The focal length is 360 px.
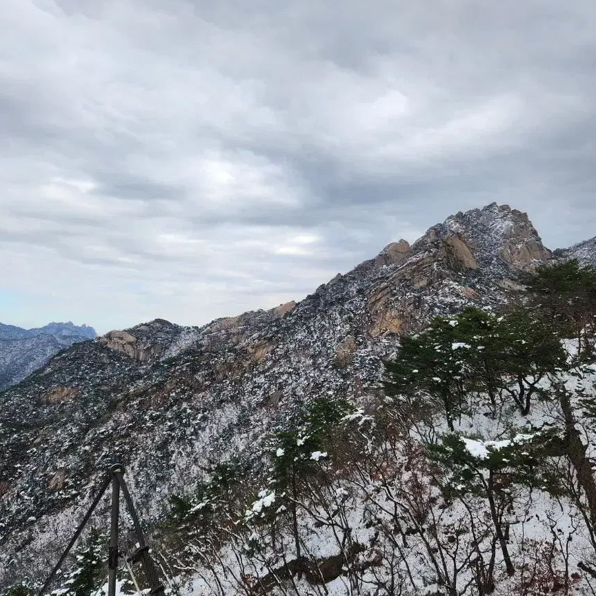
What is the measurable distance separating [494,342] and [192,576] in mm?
29676

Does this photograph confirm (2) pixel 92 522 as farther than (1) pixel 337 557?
Yes

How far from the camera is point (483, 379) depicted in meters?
27.0

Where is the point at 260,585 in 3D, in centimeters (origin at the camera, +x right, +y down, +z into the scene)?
(-196, 1498, 1852)

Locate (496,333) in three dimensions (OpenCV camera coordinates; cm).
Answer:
(1170, 213, 2111)

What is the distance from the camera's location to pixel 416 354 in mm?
28309

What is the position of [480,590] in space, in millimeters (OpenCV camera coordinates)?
(5772, 9282, 11313)

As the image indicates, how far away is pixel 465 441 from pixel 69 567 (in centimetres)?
7641

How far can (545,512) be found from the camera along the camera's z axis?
52.7 ft

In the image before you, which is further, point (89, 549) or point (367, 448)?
point (89, 549)

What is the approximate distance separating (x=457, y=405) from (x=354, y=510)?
39.6 feet

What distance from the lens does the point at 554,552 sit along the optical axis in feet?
47.0

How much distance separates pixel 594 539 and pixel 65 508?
93.8 meters

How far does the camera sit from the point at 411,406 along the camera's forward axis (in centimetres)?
2843

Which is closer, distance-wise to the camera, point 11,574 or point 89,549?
point 89,549

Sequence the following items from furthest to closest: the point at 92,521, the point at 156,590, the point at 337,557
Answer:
the point at 92,521 > the point at 337,557 > the point at 156,590

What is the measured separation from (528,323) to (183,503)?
3014cm

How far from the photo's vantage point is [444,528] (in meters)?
18.0

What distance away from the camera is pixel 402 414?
24.4 m

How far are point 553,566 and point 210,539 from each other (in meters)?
17.7

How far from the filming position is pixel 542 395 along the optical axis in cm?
2212

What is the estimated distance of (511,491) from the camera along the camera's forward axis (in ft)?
51.2

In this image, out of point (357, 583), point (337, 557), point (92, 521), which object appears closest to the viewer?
point (357, 583)
